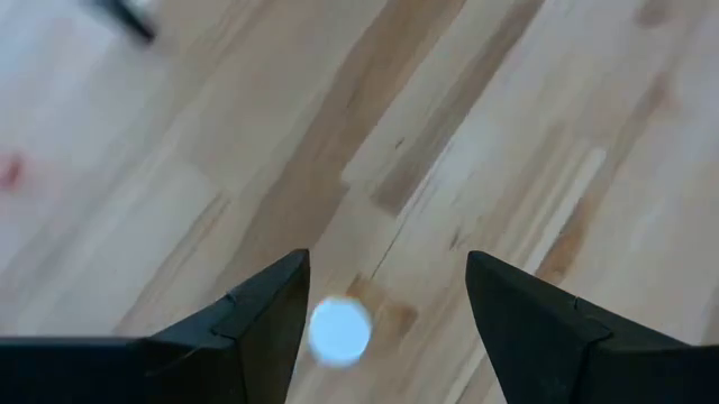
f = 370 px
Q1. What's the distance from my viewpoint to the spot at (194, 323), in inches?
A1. 2.5 inches

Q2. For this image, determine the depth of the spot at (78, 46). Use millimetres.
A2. 247 millimetres

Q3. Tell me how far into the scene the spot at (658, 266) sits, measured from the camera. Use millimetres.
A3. 236 millimetres

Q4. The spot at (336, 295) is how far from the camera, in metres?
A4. 0.229 metres

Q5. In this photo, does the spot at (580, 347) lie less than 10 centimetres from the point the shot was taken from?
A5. yes

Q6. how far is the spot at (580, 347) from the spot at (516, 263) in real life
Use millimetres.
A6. 185 millimetres

